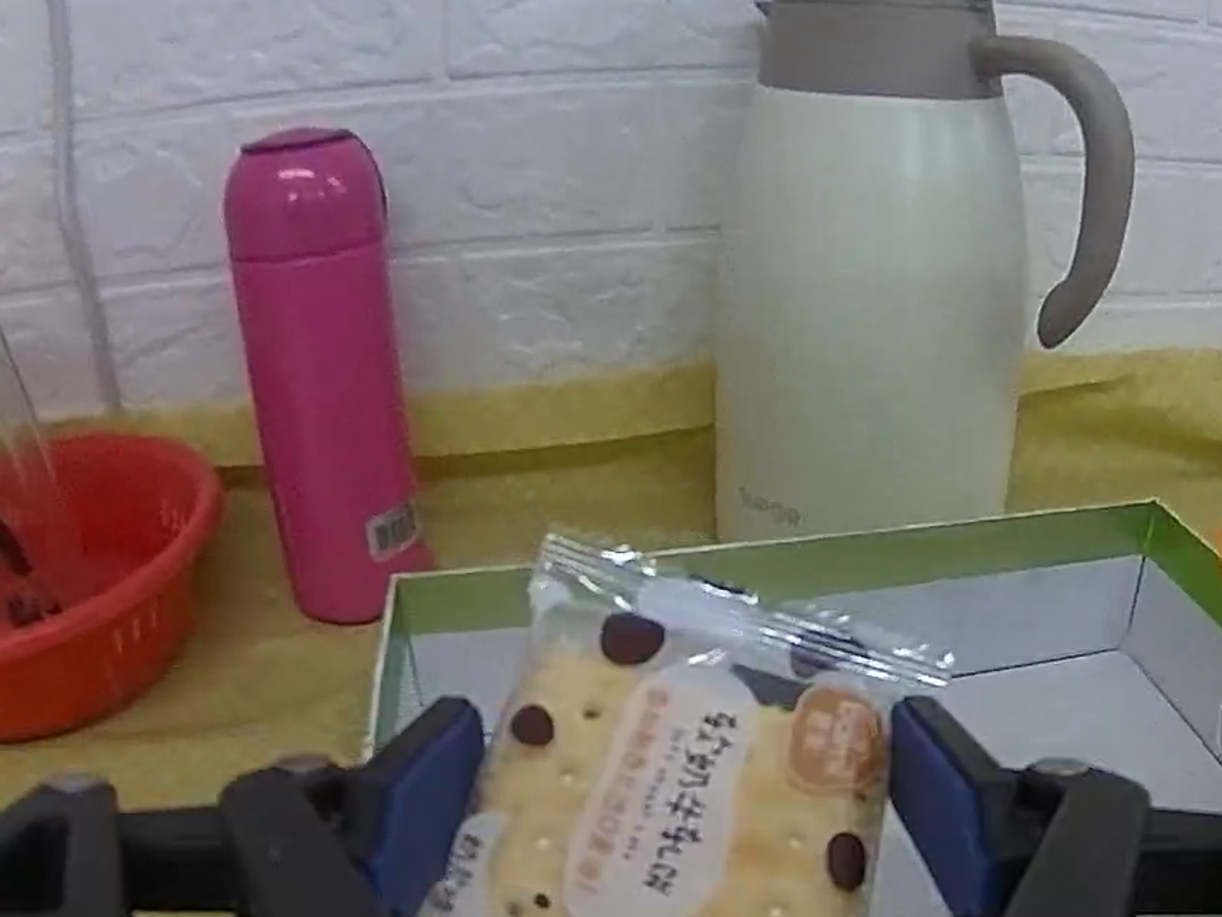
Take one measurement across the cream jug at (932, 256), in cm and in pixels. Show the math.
Physical size ≈ 15.6 cm
Endpoints: (719, 246), (1117, 265)
Size in the image = sqrt((1117 - 719)^2 + (265 - 246)^2) = 398 px
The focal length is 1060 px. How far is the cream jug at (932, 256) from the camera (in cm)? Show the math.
Depth = focal length * physical size / size in the image = 1060 * 15.6 / 398 = 41.5 cm
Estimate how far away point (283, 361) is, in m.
0.384
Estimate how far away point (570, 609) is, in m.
0.157
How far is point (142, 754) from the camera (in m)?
0.340
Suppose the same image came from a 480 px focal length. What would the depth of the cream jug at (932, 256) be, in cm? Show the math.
Depth = focal length * physical size / size in the image = 480 * 15.6 / 398 = 18.8 cm
